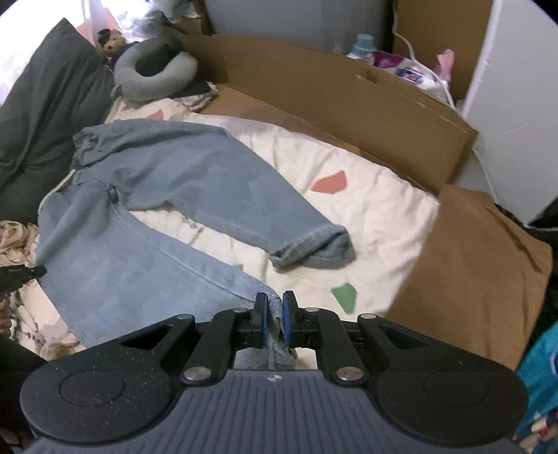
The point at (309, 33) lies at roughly 46.6 centimetres from the camera.
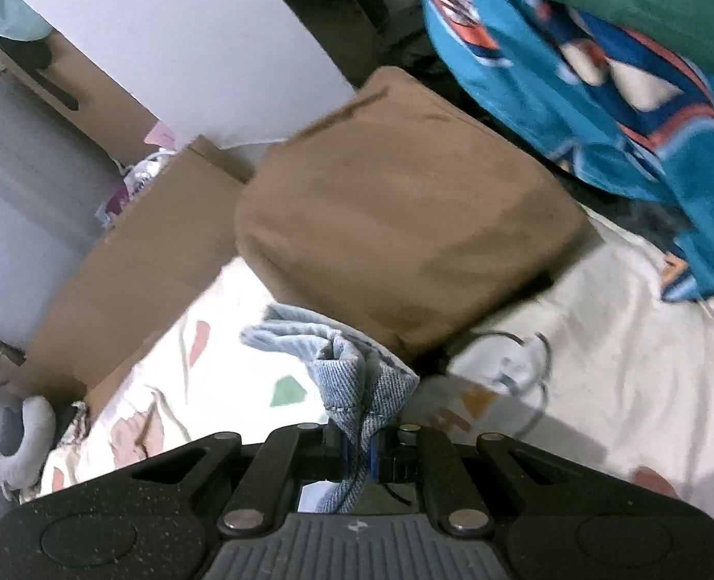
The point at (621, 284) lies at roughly 26.9 centimetres from the camera.
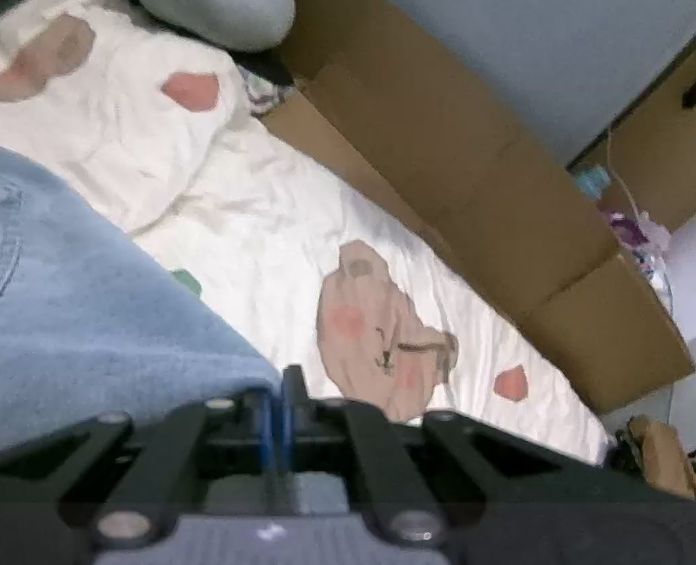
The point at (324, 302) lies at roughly 55.0 centimetres from the camera.
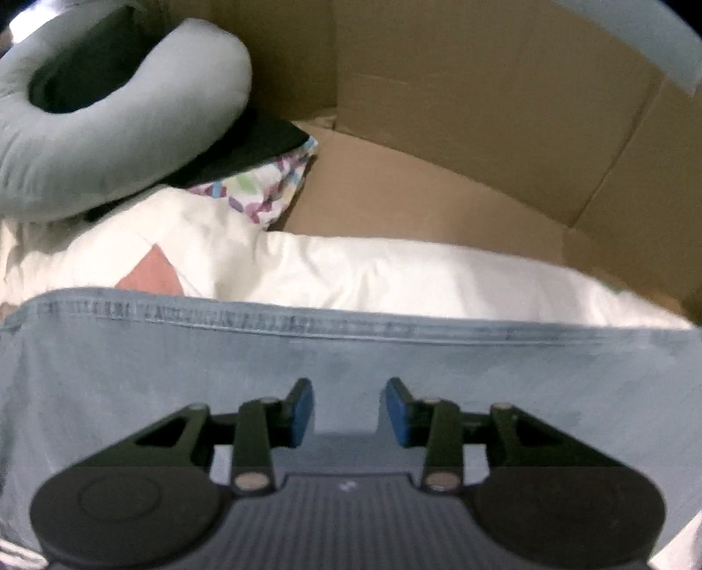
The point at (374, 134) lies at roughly 32.5 centimetres from the camera.
